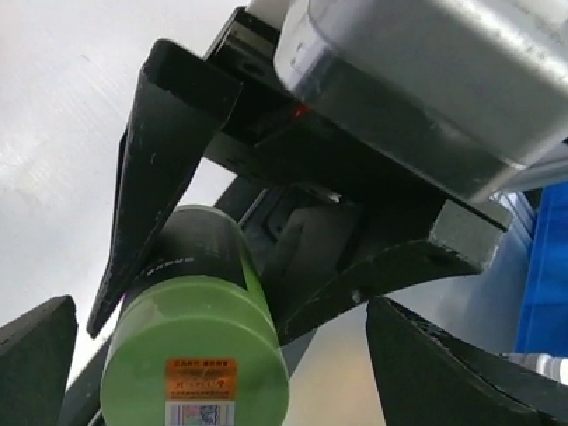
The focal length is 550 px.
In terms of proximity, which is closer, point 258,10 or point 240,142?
point 258,10

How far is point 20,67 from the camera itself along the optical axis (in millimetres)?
406

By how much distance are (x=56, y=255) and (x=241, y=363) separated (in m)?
0.305

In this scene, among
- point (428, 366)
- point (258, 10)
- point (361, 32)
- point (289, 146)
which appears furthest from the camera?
point (289, 146)

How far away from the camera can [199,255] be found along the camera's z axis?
173 millimetres

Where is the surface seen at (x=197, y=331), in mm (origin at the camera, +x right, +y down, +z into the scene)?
(-22, 29, 134)

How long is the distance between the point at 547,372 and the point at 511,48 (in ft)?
2.427

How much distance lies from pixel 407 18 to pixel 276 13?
0.064 meters

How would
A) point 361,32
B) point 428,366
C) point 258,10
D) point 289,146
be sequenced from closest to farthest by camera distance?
point 361,32, point 428,366, point 258,10, point 289,146

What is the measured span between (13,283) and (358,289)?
295mm

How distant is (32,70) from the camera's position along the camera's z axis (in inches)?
16.23

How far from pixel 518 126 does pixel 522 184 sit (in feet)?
2.783

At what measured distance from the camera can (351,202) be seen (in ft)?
0.603

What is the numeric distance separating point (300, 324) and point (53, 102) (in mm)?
323

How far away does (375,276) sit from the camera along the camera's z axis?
6.47 inches

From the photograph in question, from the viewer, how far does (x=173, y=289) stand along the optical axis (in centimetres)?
14.9

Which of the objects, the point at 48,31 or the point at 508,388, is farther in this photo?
the point at 48,31

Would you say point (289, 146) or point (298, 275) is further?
point (298, 275)

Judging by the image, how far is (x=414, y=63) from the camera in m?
0.075

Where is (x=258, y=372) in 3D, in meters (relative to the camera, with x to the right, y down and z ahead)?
(-0.007, 0.041, 0.140)

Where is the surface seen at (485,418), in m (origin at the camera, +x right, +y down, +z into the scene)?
(0.029, 0.030, 0.082)

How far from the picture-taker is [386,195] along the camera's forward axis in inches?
6.41

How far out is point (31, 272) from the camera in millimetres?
382
